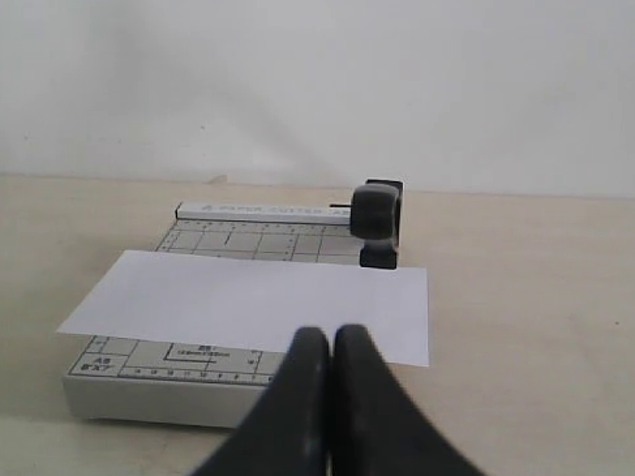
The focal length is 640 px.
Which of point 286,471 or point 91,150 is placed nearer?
point 286,471

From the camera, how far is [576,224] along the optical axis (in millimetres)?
619

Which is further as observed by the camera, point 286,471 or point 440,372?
point 440,372

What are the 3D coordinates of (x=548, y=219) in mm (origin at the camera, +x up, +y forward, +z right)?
(18, 631, 228)

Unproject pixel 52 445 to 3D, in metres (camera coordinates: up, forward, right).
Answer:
(-0.124, 0.403, -0.159)

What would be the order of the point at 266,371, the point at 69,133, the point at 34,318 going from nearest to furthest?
the point at 266,371
the point at 34,318
the point at 69,133

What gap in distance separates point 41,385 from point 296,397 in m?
0.411

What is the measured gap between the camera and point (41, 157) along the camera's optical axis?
2.430 feet

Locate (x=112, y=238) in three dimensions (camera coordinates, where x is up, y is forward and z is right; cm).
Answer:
(0.0, 62.4, -19.6)

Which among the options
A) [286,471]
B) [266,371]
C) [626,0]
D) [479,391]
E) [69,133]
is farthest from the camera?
[69,133]

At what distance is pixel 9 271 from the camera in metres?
0.578

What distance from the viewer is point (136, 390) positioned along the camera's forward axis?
0.397m

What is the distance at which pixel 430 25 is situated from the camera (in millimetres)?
599

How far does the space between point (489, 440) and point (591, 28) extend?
395mm

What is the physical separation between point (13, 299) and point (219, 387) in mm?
248

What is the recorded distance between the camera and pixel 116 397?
15.83 inches

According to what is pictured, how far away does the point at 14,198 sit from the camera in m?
0.709

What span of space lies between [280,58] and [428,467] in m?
0.603

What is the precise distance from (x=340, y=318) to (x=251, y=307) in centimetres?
6.4

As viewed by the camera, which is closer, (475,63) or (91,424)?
(91,424)

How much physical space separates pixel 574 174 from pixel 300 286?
1.138ft

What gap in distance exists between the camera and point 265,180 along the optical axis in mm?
714

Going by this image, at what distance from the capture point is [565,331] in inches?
18.80
